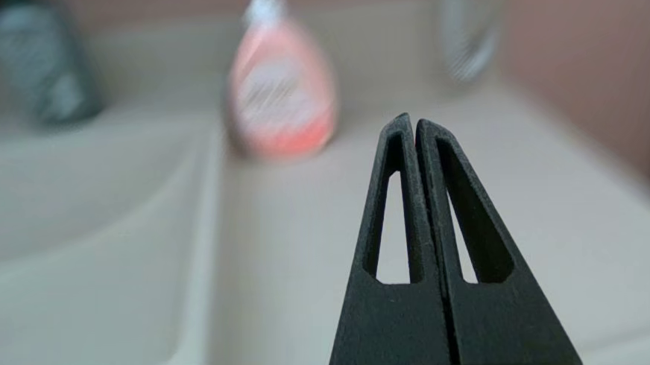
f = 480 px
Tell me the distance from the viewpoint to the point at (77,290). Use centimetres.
48.5 cm
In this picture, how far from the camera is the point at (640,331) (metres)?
0.306 m
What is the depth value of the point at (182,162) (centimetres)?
52.7 cm
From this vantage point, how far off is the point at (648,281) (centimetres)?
33.7 cm
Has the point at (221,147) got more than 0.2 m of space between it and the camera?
yep
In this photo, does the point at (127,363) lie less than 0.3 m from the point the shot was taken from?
nope
